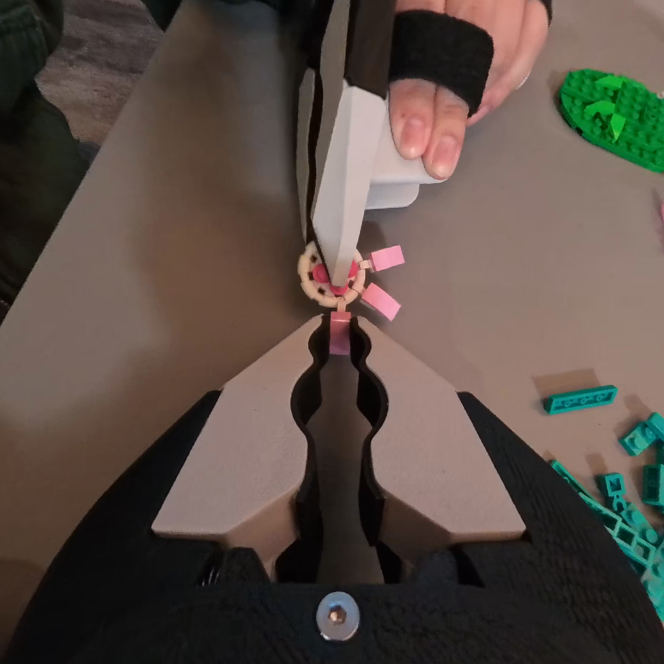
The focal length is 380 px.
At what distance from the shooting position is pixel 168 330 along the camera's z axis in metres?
0.16

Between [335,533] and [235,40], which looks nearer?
[335,533]

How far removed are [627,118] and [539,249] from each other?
0.11m

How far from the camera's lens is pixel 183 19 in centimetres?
23.1

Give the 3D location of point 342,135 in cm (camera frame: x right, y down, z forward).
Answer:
(0.4, -6.5, 13.3)

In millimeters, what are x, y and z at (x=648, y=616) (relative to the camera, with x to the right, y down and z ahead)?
(45, 40, 50)

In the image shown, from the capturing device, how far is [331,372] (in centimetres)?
15.7

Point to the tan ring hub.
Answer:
(328, 297)

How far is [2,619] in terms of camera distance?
114mm

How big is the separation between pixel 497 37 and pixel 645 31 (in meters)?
0.24

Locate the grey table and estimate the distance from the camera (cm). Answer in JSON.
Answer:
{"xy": [501, 317], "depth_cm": 17.7}

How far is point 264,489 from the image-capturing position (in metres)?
0.07

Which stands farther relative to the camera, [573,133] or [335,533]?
[573,133]

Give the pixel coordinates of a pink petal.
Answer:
(340, 332)

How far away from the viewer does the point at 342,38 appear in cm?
13.3

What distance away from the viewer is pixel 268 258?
6.90 inches

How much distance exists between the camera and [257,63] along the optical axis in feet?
0.74

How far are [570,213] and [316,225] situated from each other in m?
0.15

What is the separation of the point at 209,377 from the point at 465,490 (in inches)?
4.37

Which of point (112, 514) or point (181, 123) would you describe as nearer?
point (112, 514)
